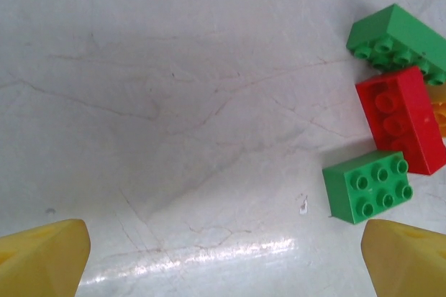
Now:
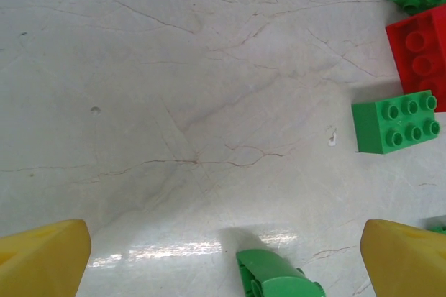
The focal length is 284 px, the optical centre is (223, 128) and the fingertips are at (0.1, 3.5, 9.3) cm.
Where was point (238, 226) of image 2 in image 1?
out of view
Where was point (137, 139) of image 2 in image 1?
[97, 235]
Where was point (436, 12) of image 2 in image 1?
[401, 78]
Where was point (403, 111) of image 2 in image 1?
[374, 178]
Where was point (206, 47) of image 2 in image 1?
[166, 131]
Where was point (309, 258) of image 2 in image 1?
out of view
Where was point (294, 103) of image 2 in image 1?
[261, 177]
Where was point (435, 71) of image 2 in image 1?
[405, 133]
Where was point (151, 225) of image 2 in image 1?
out of view
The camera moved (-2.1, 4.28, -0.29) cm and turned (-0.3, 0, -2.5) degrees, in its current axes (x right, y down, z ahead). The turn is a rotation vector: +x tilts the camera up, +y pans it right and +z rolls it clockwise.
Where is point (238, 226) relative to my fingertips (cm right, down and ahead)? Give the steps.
Match in image 1: out of view, so can't triangulate
Depth by eye: about 15.5 cm
Right of the camera = (x - centre x) * depth / focal length = (238 - 223) * 15.5 / 284 = 0.8 cm
Down from the camera = (y - centre y) * depth / focal length = (226 - 128) * 15.5 / 284 = 5.3 cm
Offset = (right, down, depth) - fingertips = (0.8, 5.3, 15.5) - (0.1, 3.5, 9.3) = (0.7, 1.8, 6.2) cm
Between the fingers? no
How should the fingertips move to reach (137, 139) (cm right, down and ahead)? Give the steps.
Match in image 1: (97, 235)
Lens distortion: small
Without the rotation = (97, 235) rotated by (0.3, 0, 2.5) degrees = (93, 228)
Disparity in y = 228 - 139 = 89 px
Pixels from centre = 228 - 128 = 100 px
Depth = (focal length * move down - pixels from centre * move ahead) / disparity = (284 * 4.28 - 100 * (-0.29)) / 89 = (1215.52 - (-29)) / 89 = 1244.52 / 89 = 14.0 cm
Right of the camera = (x - centre x) * depth / focal length = (137 - 223) * 14.0 / 284 = -4.2 cm
Down from the camera = (y - centre y) * depth / focal length = (139 - 128) * 14.0 / 284 = 0.5 cm
Offset = (right, down, depth) - fingertips = (-4.2, 0.5, 14.0) - (0.1, 3.5, 9.3) = (-4.3, -3.0, 4.7) cm
Between the fingers? no
